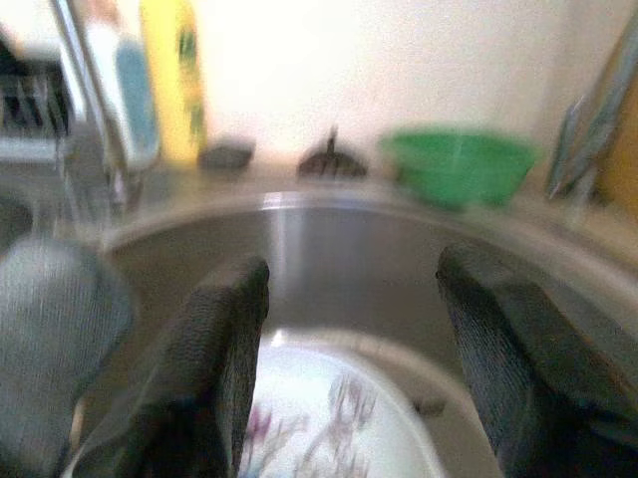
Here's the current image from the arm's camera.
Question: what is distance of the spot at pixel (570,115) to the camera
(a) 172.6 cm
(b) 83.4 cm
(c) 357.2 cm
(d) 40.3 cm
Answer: (d)

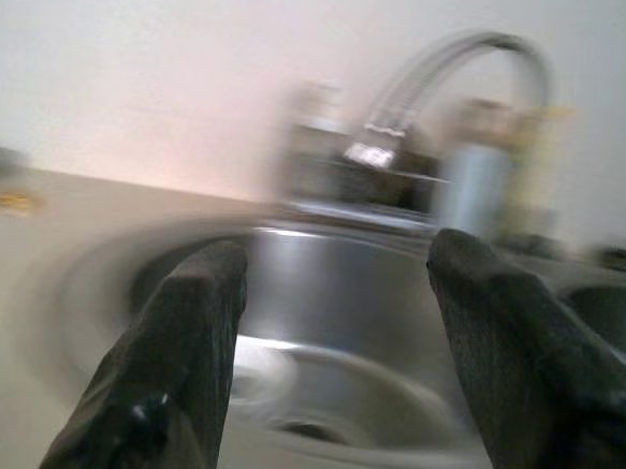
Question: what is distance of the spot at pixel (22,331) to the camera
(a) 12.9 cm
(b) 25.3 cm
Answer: (b)

